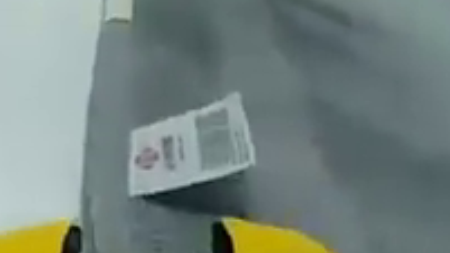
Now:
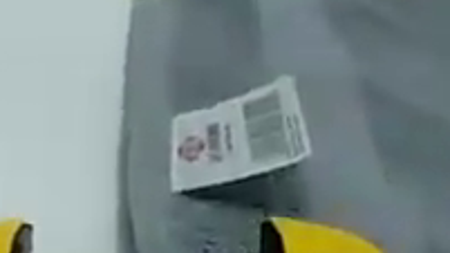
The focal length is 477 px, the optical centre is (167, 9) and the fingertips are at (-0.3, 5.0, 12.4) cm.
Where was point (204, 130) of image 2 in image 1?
[159, 142]
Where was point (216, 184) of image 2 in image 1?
[168, 190]
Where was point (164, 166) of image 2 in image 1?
[123, 174]
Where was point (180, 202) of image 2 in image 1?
[138, 205]
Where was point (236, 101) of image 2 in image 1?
[188, 116]
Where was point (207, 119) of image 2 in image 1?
[161, 132]
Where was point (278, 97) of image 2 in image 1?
[227, 112]
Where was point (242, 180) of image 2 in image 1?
[192, 186]
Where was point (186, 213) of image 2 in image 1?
[144, 216]
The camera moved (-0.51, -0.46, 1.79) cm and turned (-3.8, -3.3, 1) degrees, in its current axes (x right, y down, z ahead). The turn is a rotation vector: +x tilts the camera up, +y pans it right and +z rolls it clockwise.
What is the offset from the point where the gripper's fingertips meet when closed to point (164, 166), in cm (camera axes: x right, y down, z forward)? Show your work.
Match in image 1: (123, 174)
Lens distortion: small
Without the rotation = (123, 174) rotated by (3.8, 3.3, -1) degrees = (154, 139)
Parallax in y = 139 - 166 = -27 px
Pixels from centre = 139 - 9 = 130 px
Depth = (focal length · move down - pixels from centre · move ahead) / parallax = (477 · (-0.46) - 130 · 1.79) / (-27) = (-219.42 - 232.7) / (-27) = -452.12 / (-27) = 16.7 cm
Right of the camera ≈ -0.1 cm
Down from the camera ≈ 5.7 cm
Offset = (right, down, depth) - fingertips = (-0.1, 5.7, 16.7) - (-0.3, 5.0, 12.4) = (0.2, 0.7, 4.3) cm
Between the fingers? no
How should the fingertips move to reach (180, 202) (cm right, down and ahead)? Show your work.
Match in image 1: (138, 205)
Lens distortion: significant, but it mostly cancels in the depth
Without the rotation = (138, 205) rotated by (3.8, 3.3, -1) degrees = (169, 169)
Parallax in y = 169 - 202 = -33 px
Pixels from centre = 169 - 9 = 160 px
Depth = (focal length · move down - pixels from centre · move ahead) / parallax = (477 · (-0.46) - 160 · 1.79) / (-33) = (-219.42 - 286.4) / (-33) = -505.82 / (-33) = 15.3 cm
Right of the camera ≈ 0.5 cm
Down from the camera ≈ 6.6 cm
Offset = (right, down, depth) - fingertips = (0.5, 6.6, 15.3) - (-0.3, 5.0, 12.4) = (0.8, 1.6, 2.9) cm
Between the fingers? no
